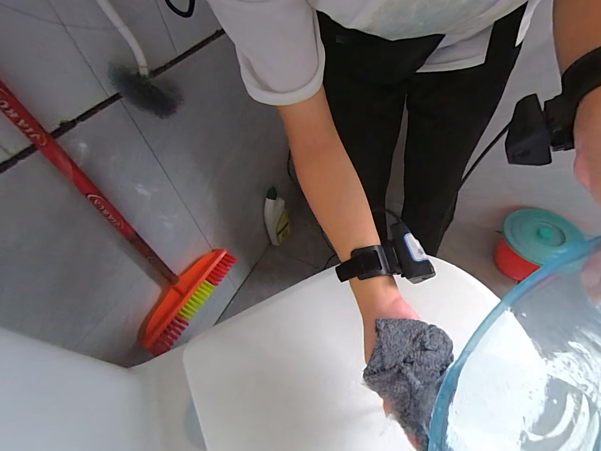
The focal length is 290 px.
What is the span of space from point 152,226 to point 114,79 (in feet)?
0.880

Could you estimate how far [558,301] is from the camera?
0.261 metres

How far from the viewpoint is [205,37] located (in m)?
0.565

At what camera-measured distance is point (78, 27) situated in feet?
1.262

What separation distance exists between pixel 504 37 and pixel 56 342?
0.813 meters

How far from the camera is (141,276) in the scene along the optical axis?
0.607 meters

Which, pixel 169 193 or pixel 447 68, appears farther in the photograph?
pixel 169 193

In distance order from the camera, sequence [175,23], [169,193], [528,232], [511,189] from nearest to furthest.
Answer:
[175,23]
[169,193]
[528,232]
[511,189]

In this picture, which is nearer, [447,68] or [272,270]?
[447,68]

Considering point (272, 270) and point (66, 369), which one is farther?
point (272, 270)

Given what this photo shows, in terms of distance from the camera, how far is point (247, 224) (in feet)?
3.021

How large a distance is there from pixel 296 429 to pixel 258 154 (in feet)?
2.204

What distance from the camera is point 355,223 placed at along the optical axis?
1.124 ft

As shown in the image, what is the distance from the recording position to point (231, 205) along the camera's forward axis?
818 mm

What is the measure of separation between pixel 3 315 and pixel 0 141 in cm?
23.5

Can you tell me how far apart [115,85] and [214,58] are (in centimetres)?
25.3

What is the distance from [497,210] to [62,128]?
3.862 ft

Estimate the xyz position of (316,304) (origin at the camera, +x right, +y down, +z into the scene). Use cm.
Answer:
(2.6, 12.8, 46.9)

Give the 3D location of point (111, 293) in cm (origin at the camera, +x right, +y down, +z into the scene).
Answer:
(-36.7, 13.2, 56.3)

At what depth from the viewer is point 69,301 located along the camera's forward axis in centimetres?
49.4

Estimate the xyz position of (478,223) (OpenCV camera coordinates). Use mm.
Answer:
(643, -6, 1049)

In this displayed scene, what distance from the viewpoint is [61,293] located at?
0.479m

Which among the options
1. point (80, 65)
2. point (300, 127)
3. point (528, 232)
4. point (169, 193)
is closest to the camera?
point (300, 127)
